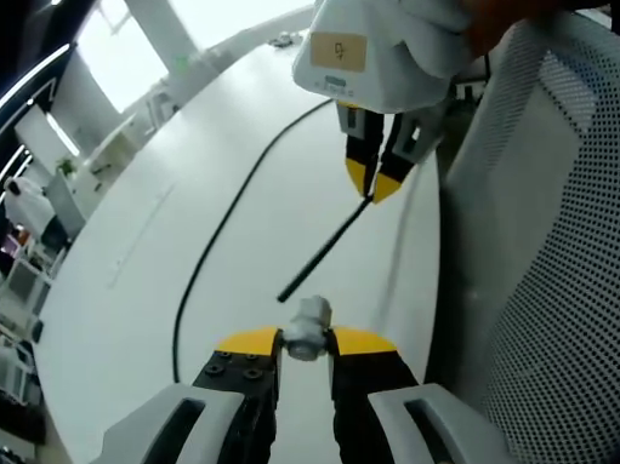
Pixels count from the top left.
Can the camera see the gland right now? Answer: Yes.
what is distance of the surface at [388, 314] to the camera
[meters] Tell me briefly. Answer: Looks like 0.220m.
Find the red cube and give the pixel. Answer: I can't tell, because I don't see any red cube.
